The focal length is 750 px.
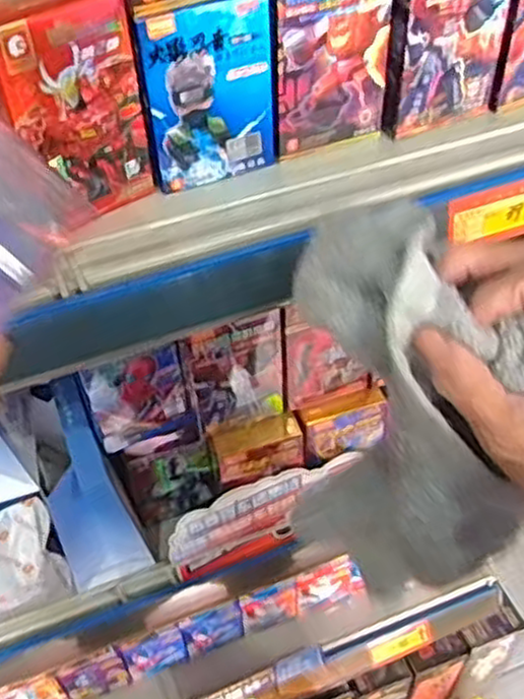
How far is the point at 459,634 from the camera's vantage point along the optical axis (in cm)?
103.9

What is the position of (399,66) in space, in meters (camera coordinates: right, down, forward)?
(0.083, -0.172, 0.459)

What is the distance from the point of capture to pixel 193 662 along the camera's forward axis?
96.1 centimetres

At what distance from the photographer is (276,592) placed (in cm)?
93.5

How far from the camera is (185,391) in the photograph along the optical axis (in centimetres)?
59.2

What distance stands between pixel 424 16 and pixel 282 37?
0.282 ft

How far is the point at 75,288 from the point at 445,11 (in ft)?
0.88

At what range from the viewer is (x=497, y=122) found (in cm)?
51.3

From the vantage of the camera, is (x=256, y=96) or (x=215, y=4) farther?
(x=256, y=96)

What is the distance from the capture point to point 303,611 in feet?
3.26

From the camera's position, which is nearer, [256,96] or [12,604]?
[256,96]

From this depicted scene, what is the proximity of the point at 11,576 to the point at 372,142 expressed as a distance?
0.42 metres

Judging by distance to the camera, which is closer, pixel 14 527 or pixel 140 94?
pixel 140 94

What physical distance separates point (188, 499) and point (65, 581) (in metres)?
0.13

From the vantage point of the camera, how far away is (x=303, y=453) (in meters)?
0.63

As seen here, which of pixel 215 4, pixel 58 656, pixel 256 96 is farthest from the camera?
pixel 58 656

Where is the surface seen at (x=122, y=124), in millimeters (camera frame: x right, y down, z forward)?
(-77, -124, 414)

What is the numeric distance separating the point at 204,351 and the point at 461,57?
0.841 ft

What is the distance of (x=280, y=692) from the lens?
3.135 feet

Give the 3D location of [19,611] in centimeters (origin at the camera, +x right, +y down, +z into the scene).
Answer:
(-20.1, 21.7, 61.8)

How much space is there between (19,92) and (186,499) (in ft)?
1.36

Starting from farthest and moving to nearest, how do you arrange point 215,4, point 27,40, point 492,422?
point 215,4, point 27,40, point 492,422

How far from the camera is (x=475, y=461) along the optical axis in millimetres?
310
